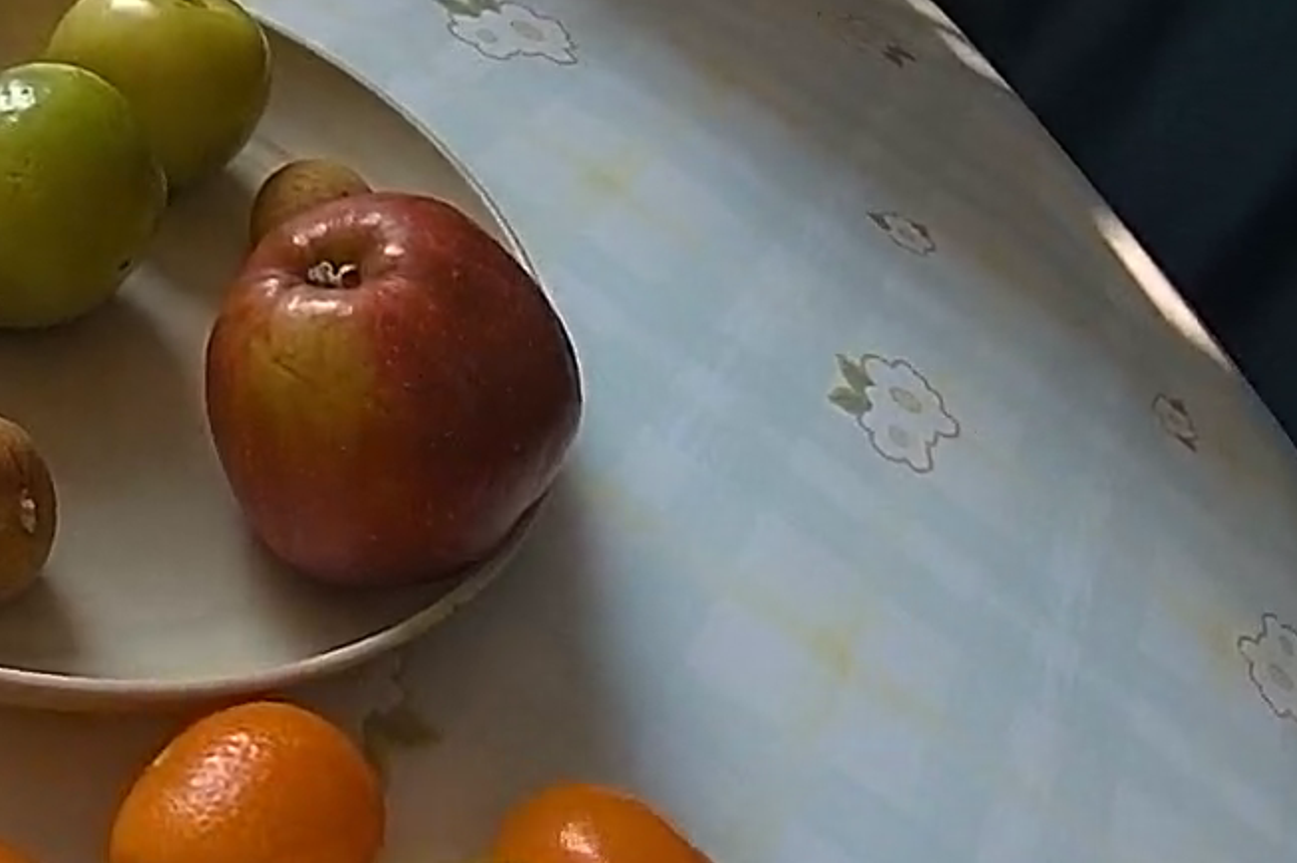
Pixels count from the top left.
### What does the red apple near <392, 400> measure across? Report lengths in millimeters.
Maybe 59 millimeters.

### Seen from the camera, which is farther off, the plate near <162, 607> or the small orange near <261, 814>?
I'd go with the plate.

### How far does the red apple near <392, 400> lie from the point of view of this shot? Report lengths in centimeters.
Approximately 22 centimeters.

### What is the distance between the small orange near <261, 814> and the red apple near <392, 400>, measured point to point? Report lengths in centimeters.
6 centimeters or so.

